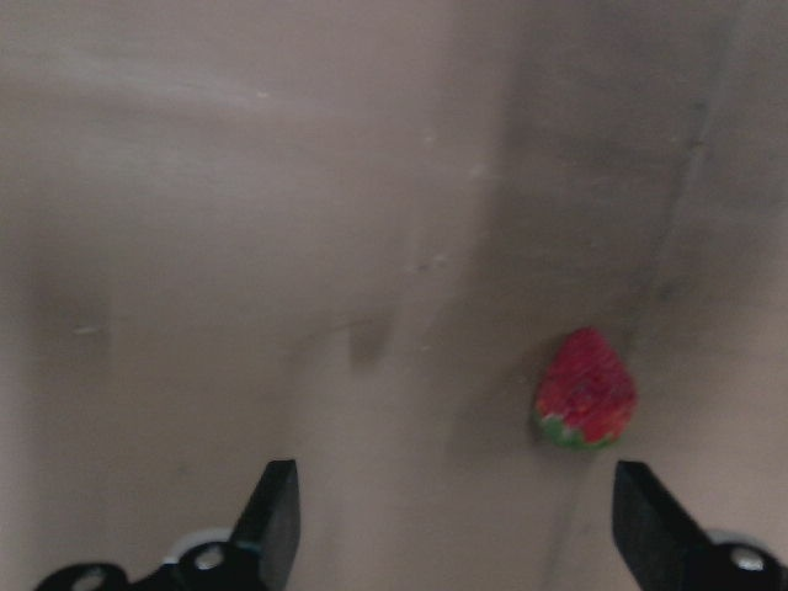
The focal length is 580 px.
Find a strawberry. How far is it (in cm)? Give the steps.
Position in the image: (586, 397)
Endpoints: (558, 444), (614, 351)
Apparent size = √((614 - 558)² + (444 - 351)²) = 109 px
Actual size ≈ 3.7 cm
Depth = focal length × actual size / apparent size = 580 × 3.7 / 109 = 19.7 cm
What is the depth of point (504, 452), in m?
0.211
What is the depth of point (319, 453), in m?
0.198
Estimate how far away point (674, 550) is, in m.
0.102
